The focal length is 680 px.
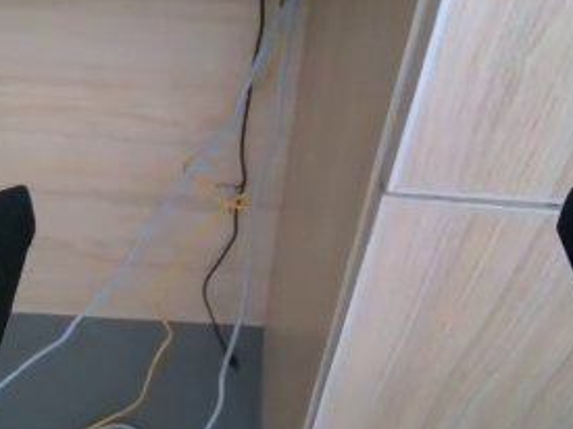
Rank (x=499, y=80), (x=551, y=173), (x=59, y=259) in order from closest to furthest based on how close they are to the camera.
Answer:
(x=499, y=80) < (x=551, y=173) < (x=59, y=259)

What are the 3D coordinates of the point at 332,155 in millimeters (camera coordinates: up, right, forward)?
(46, 35, 543)

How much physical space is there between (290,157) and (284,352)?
26.8 cm

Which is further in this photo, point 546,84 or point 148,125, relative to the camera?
point 148,125

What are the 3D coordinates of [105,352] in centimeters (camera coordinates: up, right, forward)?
(-24.6, -32.0, 118.5)

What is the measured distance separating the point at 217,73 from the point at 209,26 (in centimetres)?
6.9

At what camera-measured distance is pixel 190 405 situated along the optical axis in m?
1.142

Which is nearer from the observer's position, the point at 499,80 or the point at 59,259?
the point at 499,80

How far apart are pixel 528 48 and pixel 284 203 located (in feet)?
2.042

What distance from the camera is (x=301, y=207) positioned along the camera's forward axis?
0.735 metres

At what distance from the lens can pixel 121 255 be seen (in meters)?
1.134

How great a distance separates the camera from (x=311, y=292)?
1.938 ft

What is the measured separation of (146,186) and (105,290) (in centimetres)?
27.3

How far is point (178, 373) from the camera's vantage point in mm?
1174

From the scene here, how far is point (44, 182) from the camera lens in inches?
40.17

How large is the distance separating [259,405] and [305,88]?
606 mm

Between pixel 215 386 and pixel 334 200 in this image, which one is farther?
pixel 215 386

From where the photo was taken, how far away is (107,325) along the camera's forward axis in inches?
47.96

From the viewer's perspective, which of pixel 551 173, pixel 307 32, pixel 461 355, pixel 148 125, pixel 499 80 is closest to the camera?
pixel 499 80

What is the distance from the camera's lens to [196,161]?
98.4 cm

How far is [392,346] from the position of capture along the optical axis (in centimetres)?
48.5

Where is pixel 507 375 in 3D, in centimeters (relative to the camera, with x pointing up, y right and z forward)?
(-12.0, 16.3, 51.3)

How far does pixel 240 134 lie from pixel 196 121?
6.2 centimetres
